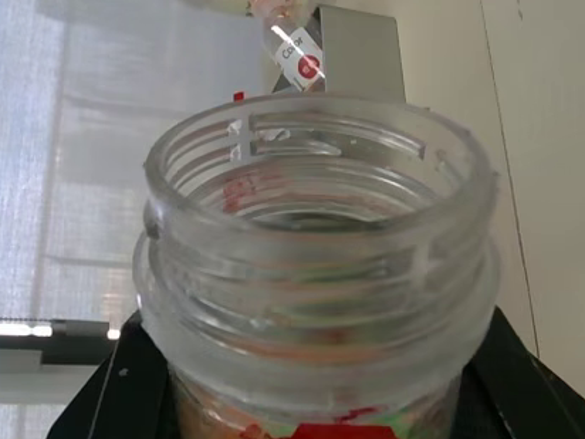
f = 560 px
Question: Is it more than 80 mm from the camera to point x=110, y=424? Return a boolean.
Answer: False

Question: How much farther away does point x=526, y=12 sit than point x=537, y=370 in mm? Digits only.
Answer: 190

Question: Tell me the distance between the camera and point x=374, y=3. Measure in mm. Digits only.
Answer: 418

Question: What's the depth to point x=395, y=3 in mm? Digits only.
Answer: 387

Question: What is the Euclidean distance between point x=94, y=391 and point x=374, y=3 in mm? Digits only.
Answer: 404

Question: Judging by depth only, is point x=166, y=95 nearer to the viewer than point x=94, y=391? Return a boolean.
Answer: False

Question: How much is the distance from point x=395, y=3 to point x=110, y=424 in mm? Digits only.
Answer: 378

